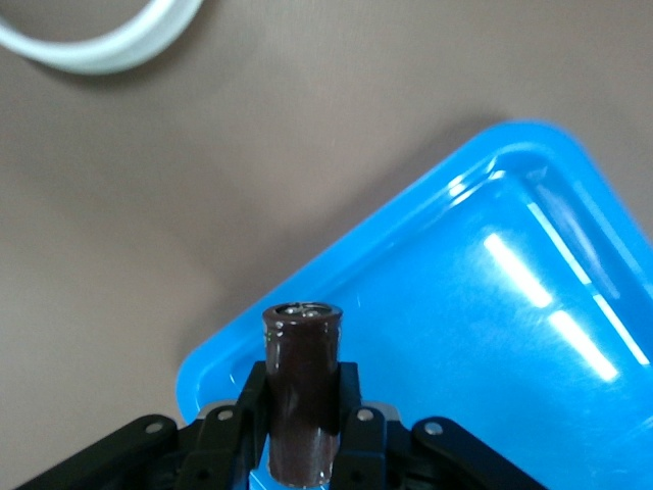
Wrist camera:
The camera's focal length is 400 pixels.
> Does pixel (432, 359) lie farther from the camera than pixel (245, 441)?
Yes
